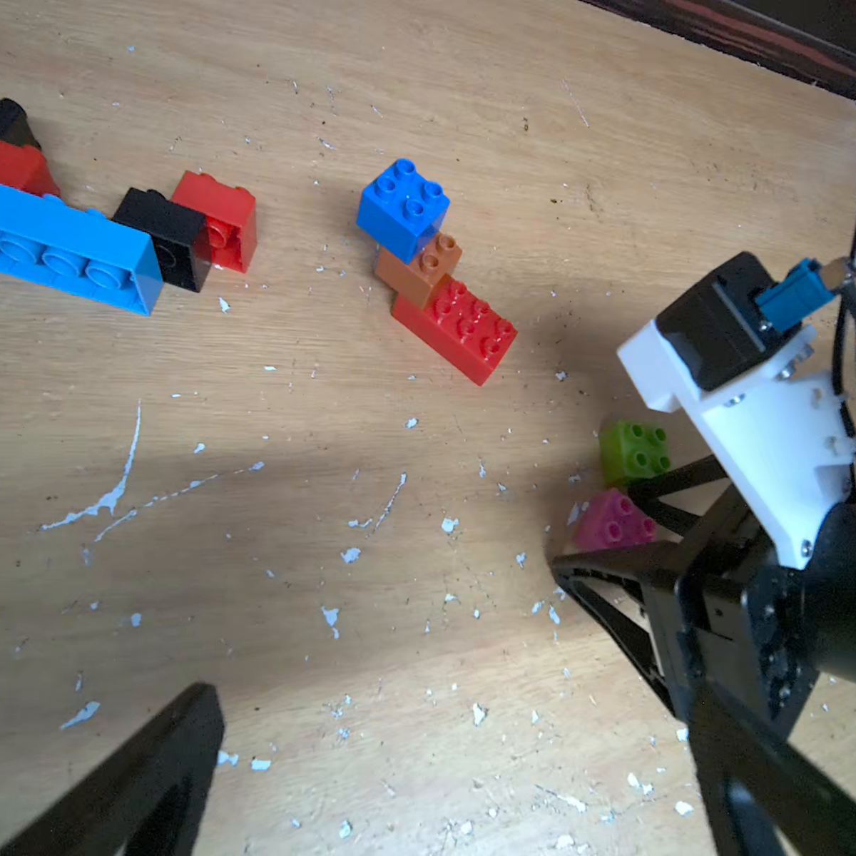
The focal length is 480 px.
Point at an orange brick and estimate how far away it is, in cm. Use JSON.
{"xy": [420, 267], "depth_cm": 23.5}
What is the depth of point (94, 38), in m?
0.26
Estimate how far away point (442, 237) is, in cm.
24.3
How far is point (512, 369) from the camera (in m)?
0.28
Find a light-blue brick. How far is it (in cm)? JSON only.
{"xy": [58, 247], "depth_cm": 18.9}
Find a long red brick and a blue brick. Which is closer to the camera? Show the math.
Long red brick: at (454, 330), depth ≈ 25.6 cm
Blue brick: at (401, 204), depth ≈ 22.1 cm
Comparison: 22.1 < 25.6
Closer: blue brick
